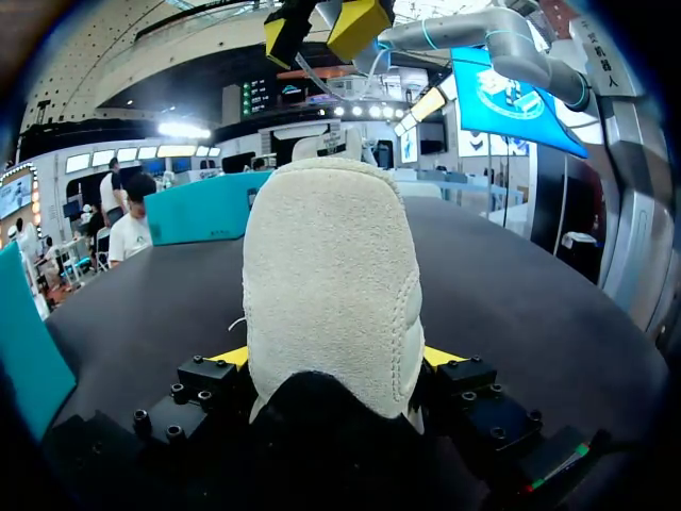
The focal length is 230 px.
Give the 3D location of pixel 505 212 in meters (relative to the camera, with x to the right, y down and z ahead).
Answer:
(1.395, -0.404, 1.468)

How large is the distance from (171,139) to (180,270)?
22.993 feet

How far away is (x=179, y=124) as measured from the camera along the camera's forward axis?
14.274 feet

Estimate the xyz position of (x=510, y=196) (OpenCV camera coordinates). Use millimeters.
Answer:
(1900, -713, 1887)

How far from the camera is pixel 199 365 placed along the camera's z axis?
0.071 m

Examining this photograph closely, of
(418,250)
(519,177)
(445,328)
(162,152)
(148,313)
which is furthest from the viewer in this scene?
(162,152)

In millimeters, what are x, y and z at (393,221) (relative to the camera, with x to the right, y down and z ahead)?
(18, -13, 72)

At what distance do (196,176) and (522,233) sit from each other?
21.600 feet

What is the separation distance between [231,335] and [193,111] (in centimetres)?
740.9

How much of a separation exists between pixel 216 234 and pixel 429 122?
5989mm

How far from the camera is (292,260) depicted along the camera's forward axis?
0.231 ft

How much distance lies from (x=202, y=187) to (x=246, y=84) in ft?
22.277

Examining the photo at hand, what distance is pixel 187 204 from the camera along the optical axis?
0.416 meters

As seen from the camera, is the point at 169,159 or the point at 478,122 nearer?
the point at 478,122

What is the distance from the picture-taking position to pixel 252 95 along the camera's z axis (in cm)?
471.7

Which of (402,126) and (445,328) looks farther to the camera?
(402,126)

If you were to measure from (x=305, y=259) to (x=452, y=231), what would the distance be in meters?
0.445

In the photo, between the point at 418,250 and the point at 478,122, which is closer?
the point at 418,250

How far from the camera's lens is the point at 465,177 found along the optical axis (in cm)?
197.8

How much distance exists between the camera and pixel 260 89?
183.59 inches

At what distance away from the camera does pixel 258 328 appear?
2.83 inches

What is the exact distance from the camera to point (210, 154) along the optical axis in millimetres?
5368

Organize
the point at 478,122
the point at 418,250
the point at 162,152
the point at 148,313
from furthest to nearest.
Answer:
the point at 162,152, the point at 478,122, the point at 418,250, the point at 148,313
